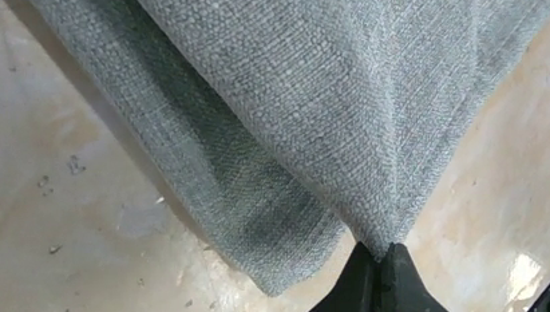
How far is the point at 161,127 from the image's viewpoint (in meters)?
0.132

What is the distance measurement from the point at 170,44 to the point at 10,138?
3.5cm

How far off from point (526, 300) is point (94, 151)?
314mm

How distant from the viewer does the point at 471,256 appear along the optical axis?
27.3cm

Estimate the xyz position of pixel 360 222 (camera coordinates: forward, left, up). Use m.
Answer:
(0.140, -0.021, -0.016)

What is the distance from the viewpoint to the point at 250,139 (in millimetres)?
146

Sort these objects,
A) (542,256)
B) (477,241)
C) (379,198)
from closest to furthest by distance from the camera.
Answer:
(379,198) → (477,241) → (542,256)

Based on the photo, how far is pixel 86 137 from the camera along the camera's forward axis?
0.424 feet

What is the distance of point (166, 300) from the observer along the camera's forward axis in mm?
158

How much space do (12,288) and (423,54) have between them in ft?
0.385

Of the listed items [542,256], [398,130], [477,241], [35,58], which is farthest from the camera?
[542,256]

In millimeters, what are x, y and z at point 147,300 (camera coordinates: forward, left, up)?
(154, 32, -37)

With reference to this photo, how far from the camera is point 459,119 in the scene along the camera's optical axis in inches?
7.06

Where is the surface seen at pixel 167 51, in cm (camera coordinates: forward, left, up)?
(12.7, 2.1, 2.1)

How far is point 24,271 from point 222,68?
60mm

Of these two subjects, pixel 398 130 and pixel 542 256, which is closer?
pixel 398 130

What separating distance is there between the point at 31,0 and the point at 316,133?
5.9 cm

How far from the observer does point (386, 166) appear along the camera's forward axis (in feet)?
0.461

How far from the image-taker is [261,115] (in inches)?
4.97

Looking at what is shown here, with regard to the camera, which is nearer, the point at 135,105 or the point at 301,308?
the point at 135,105

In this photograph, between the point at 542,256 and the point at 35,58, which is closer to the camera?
the point at 35,58

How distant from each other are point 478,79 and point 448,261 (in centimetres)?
10.6

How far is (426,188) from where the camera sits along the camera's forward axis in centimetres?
18.0
